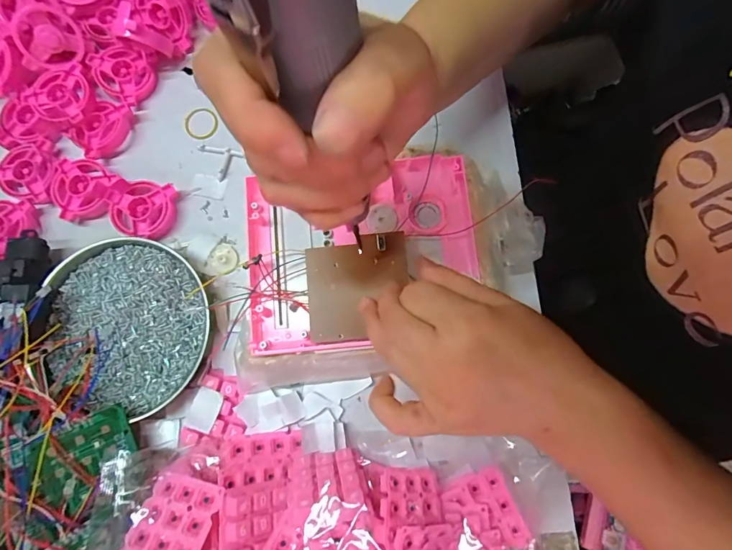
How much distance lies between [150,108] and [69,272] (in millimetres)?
160

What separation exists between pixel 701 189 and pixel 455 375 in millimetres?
149

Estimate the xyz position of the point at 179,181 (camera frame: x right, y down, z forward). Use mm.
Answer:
(-161, -81, 358)

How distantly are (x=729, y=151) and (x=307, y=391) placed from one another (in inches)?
11.14

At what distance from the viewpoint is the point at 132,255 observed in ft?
1.063

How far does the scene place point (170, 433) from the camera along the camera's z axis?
0.311m

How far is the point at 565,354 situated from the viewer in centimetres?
22.5

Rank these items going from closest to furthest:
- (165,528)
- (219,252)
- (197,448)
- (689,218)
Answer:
(689,218)
(165,528)
(197,448)
(219,252)

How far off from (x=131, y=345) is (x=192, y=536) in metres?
0.147

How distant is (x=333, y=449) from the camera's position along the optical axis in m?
0.298

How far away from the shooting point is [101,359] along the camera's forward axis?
0.310 m

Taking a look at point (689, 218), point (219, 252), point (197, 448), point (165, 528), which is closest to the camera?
point (689, 218)

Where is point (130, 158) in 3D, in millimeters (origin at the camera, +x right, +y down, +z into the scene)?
(-207, -103, 364)

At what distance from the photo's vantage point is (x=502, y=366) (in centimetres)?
21.3

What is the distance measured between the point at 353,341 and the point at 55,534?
0.730 feet

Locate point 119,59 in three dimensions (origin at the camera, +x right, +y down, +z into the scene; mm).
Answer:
(-216, -189, 364)

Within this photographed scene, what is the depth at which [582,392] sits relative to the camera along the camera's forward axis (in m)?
0.219

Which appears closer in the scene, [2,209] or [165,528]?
[165,528]

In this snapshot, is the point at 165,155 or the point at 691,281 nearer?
the point at 691,281

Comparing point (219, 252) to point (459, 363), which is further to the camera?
point (219, 252)

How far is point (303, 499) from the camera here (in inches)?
9.86

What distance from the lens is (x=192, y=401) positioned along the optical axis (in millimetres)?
306

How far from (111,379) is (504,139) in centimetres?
36.6
